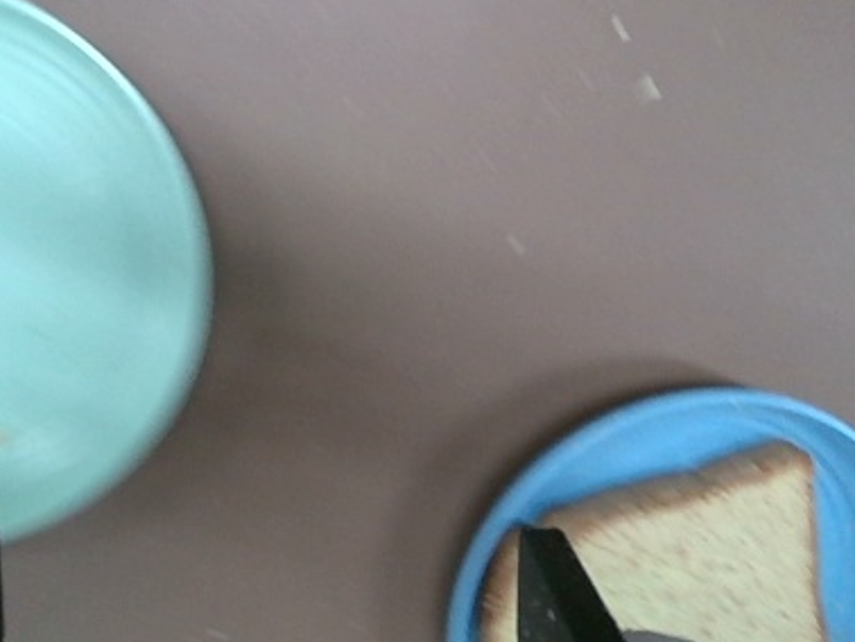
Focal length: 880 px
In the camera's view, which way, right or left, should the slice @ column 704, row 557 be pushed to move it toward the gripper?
left
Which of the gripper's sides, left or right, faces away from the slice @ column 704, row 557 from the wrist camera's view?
left
